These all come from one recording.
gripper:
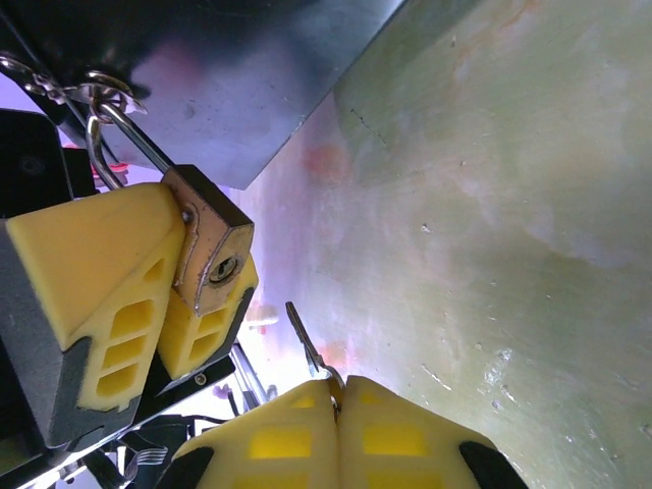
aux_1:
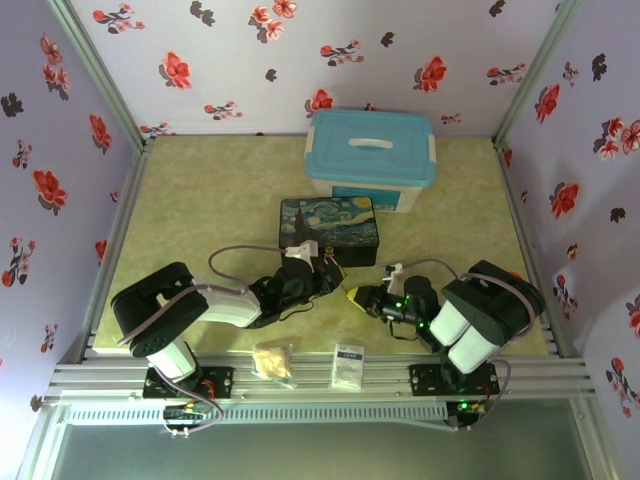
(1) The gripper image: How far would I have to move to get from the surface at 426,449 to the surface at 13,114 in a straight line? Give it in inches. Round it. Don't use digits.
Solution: seven inches
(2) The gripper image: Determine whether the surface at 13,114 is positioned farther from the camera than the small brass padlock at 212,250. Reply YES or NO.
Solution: YES
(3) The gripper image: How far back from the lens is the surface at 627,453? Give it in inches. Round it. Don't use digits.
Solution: three inches
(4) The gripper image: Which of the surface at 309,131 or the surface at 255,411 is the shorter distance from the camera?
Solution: the surface at 255,411
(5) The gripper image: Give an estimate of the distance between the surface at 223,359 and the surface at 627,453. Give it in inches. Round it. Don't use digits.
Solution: five inches
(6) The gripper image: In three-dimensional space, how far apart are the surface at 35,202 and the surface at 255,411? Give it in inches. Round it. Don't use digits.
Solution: five inches
